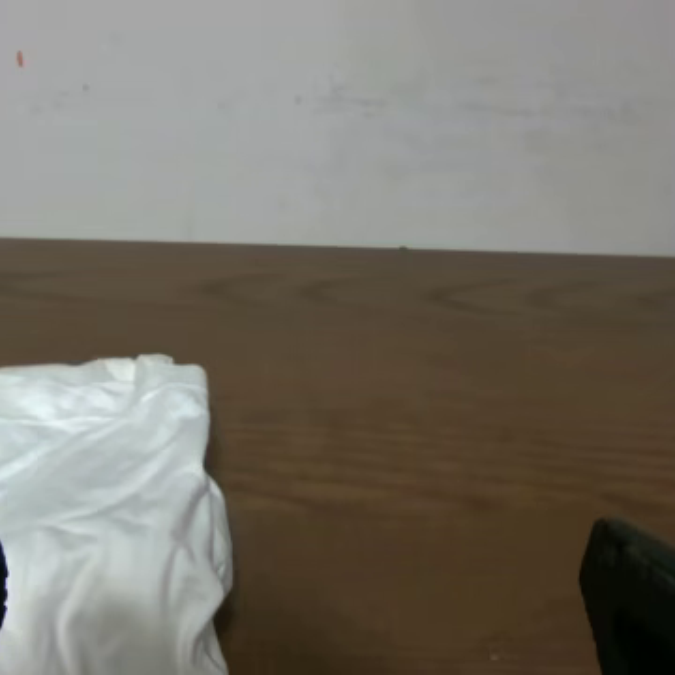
Along the approach axis only, how far from the fingertips to the white cloth near (49,452)? Report lengths in centimeters. Just the number.
Answer: 16.3
Relative to the gripper, how far over to the left or right is the white cloth near (49,452)? Report lengths in centimeters. Just the number. Count left as positive.
Answer: +10.9
